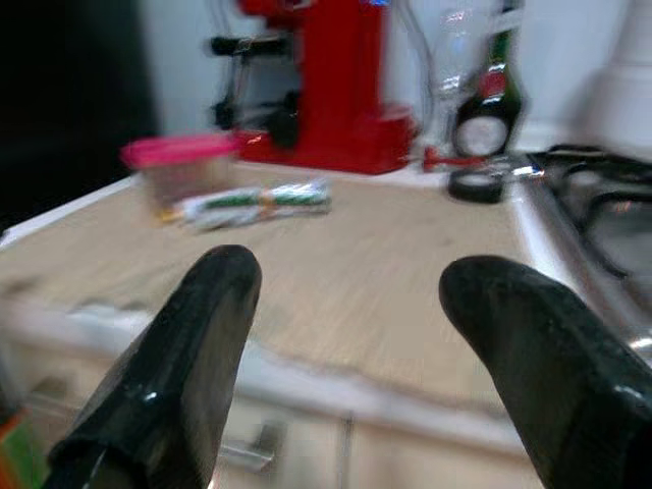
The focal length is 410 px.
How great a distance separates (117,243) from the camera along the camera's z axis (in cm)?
36.2

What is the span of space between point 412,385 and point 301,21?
1.503 feet

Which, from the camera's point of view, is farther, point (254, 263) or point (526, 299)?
point (254, 263)

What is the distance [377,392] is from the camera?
8.90 inches

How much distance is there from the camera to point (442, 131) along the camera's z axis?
625 millimetres

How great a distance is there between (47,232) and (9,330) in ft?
0.347

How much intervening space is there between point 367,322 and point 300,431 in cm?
9.2

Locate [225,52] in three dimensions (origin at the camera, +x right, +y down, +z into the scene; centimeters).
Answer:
(-16.2, -30.3, 66.0)

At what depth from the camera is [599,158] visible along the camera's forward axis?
1.719 feet

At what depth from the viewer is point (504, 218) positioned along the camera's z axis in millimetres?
429

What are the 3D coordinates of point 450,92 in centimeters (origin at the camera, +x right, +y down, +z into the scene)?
(17.8, -21.3, 58.8)

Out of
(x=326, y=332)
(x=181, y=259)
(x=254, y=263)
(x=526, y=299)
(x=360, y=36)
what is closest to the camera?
(x=526, y=299)

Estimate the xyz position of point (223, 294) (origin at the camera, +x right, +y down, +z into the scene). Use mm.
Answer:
(-19, 10, 78)

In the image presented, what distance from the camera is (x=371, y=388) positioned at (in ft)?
0.743

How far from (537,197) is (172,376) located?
51.1cm

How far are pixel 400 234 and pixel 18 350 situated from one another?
0.335 m

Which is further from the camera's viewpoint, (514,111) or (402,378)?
(514,111)

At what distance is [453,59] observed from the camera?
0.576 meters

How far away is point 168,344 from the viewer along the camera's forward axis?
62mm

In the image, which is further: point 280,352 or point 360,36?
point 360,36

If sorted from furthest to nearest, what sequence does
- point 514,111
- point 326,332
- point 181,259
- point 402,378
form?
point 514,111, point 181,259, point 326,332, point 402,378

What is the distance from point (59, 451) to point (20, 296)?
30.8 cm

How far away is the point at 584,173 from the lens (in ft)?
1.748
